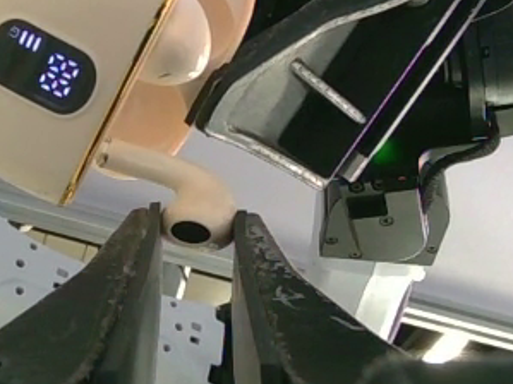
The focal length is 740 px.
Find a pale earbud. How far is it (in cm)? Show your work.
Position in the image: (175, 62)
Endpoints: (165, 84), (203, 9)
Apparent size = √((203 - 165)² + (84 - 9)²) = 84 px
Real size ≈ 1.5 cm
Depth = focal length · real size / apparent size = 740 · 1.5 / 84 = 13.2 cm
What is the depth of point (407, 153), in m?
0.321
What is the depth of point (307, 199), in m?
0.858
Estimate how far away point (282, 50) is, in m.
0.165
